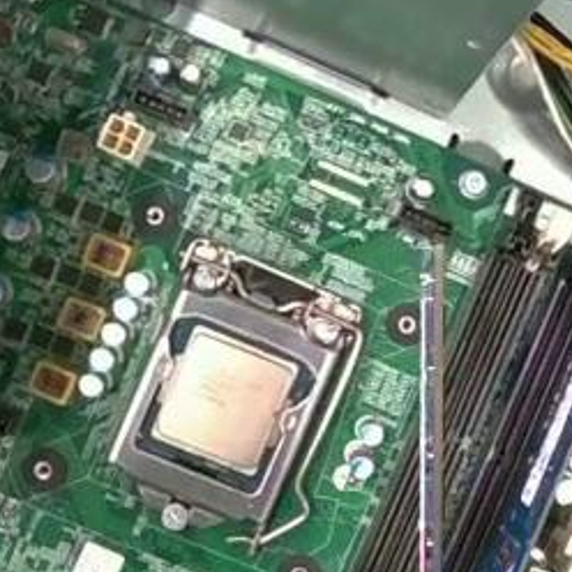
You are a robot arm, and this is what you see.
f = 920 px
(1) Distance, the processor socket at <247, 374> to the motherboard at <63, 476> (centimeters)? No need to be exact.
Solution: ~6 cm
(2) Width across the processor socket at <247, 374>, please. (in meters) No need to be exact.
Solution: ~0.05 m
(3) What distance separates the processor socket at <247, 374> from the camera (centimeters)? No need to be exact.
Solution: ~25 cm
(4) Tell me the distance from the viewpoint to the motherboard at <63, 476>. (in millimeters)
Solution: ~247 mm
